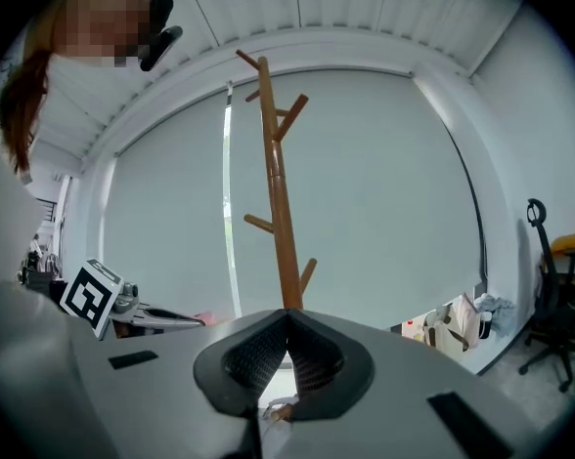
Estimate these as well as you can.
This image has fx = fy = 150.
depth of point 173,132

Around 956 mm.

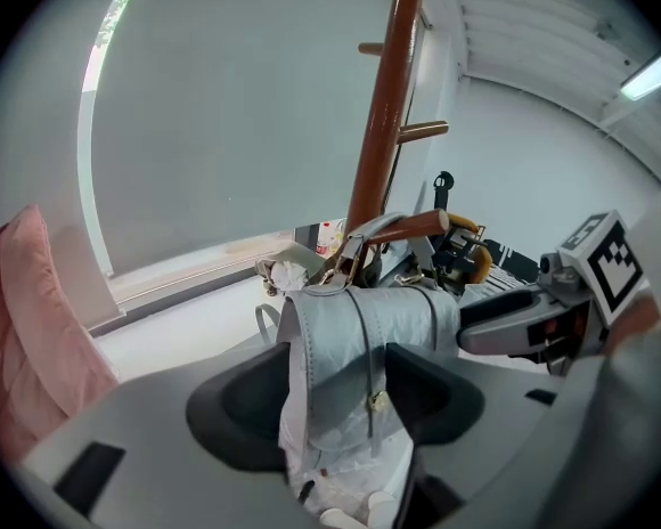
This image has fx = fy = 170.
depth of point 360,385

Around 88 mm.

